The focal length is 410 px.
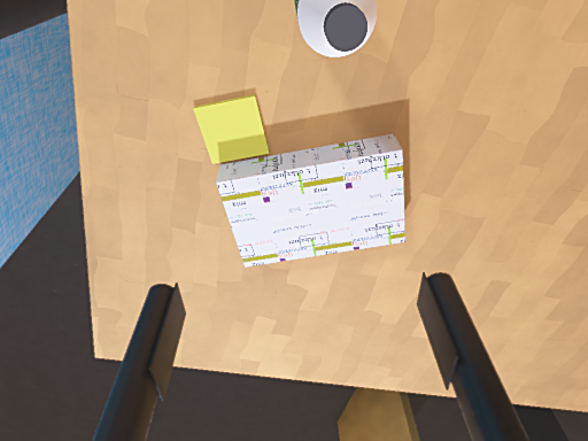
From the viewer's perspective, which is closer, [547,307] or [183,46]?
[183,46]

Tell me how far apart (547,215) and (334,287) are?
1.113 ft

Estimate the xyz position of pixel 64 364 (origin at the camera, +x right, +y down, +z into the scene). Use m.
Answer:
(-1.161, 0.730, 2.064)

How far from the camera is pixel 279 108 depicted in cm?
49.9

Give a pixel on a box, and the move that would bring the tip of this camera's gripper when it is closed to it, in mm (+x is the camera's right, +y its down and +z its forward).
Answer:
(316, 200), offset (27, -50, 386)

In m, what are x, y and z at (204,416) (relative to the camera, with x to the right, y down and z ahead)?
(-0.521, 1.147, 2.386)

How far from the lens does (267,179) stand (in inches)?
19.78

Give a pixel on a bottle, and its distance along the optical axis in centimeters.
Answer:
[337, 24], 28.4 centimeters

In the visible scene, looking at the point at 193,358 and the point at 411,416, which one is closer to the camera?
the point at 193,358

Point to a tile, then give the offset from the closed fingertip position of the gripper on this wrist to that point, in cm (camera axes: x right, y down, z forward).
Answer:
(232, 129), offset (-7.8, -13.7, 36.8)

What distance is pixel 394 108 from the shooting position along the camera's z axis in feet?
1.650

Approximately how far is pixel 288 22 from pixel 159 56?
0.151 metres

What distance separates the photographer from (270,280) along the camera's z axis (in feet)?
2.189

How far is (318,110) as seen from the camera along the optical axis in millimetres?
502

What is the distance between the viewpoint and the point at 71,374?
6.943 feet

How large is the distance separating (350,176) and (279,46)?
17.1cm

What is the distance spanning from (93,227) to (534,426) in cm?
207.1

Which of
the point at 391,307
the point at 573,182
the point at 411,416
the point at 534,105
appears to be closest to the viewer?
the point at 534,105

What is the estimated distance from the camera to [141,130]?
1.673ft

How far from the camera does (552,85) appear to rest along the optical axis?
1.613 ft
